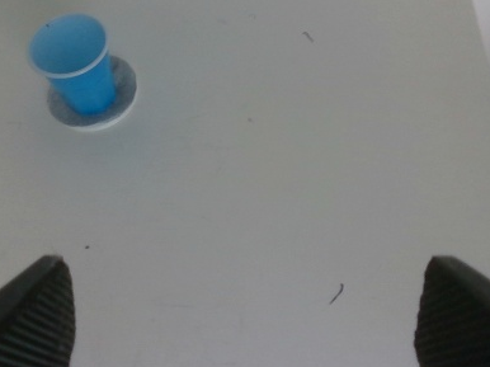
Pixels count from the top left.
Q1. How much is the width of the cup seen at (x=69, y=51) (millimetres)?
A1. I'd say 61 millimetres.

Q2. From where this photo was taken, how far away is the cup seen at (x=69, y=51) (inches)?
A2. It's about 20.1 inches away.

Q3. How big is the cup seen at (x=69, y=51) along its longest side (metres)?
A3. It's 0.091 metres long.

